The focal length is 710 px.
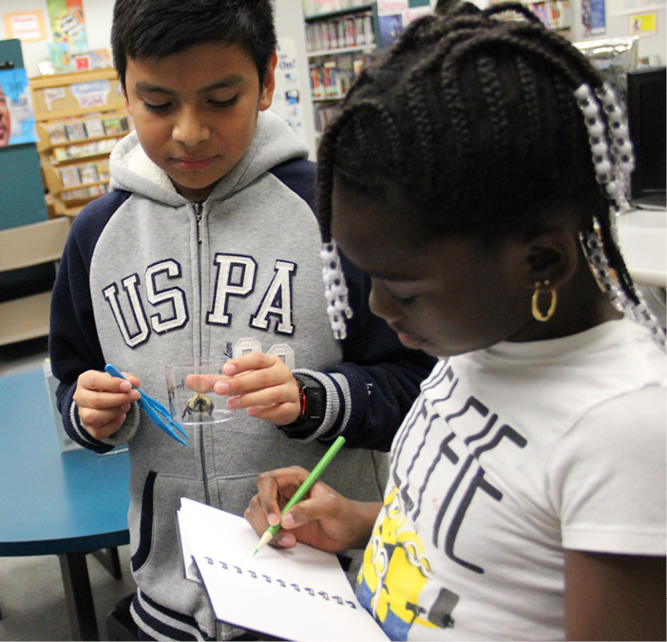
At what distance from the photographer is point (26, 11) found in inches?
286

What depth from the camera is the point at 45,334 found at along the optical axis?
4895 millimetres

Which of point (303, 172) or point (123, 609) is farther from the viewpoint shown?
point (123, 609)

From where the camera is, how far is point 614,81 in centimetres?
267

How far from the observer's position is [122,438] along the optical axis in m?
1.16

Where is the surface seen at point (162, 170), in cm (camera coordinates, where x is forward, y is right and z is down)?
(117, -28, -25)

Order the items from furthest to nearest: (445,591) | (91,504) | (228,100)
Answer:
(91,504) → (228,100) → (445,591)

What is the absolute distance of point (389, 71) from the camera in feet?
2.03

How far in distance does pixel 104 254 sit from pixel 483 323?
76 centimetres

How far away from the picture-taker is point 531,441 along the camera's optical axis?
2.00 feet

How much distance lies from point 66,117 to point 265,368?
5389 millimetres

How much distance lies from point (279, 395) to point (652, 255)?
1.56m

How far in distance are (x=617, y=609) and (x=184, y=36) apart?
855 millimetres

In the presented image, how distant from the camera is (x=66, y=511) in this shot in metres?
1.53

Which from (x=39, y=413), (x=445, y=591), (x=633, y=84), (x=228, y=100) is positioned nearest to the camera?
(x=445, y=591)

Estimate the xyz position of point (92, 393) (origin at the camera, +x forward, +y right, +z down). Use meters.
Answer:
(1.06, -0.36, 0.11)

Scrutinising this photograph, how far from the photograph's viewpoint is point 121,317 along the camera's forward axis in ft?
3.81

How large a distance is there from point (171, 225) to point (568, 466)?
81cm

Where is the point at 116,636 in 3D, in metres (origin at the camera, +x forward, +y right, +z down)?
(1.56, -0.48, 0.70)

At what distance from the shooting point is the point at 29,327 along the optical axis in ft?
15.8

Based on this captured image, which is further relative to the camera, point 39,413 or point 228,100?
point 39,413

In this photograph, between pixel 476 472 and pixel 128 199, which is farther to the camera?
pixel 128 199

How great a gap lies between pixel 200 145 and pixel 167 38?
15cm
